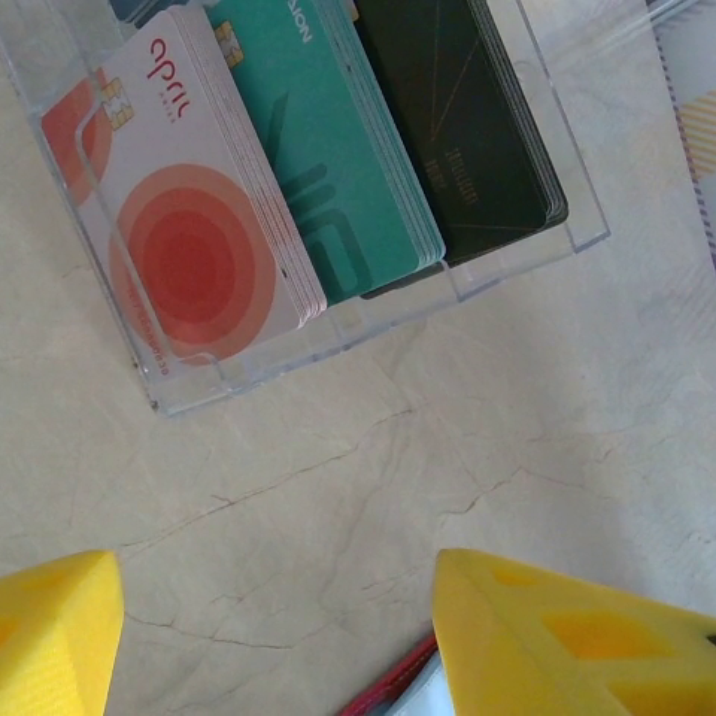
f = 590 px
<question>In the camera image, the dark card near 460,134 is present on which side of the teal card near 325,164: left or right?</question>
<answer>Right.</answer>
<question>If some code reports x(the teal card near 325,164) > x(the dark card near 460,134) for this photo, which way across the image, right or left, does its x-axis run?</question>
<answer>Left.</answer>
